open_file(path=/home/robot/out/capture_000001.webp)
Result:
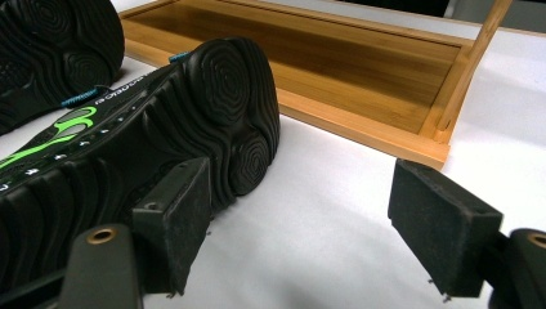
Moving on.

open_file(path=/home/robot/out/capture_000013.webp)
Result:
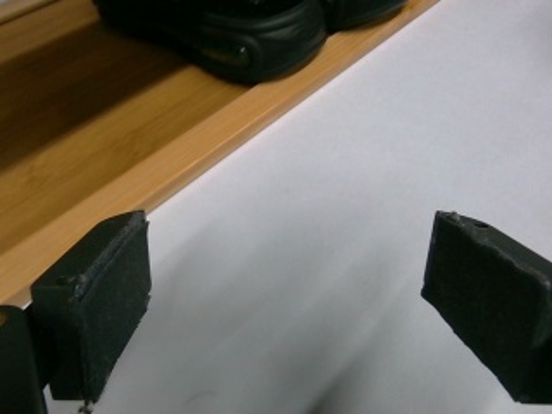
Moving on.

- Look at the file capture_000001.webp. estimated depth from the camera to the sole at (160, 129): 11.7 cm
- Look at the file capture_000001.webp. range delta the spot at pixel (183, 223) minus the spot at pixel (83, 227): -3.0 cm
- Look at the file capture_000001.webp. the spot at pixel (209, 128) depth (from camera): 13.5 cm
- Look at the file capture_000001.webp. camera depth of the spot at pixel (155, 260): 6.4 cm
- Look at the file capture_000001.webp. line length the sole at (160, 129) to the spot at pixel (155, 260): 6.6 cm
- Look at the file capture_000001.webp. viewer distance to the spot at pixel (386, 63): 28.5 cm
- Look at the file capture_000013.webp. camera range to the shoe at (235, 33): 18.7 cm
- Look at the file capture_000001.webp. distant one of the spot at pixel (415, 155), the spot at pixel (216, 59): the spot at pixel (415, 155)
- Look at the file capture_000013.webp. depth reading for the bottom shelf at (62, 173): 17.2 cm
